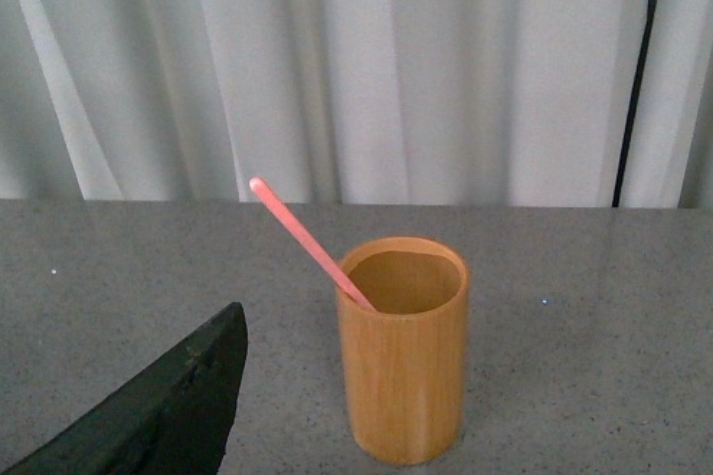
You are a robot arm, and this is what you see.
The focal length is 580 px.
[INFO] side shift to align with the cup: 21mm to the left
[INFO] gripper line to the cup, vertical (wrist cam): 167mm down
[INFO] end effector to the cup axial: 156mm
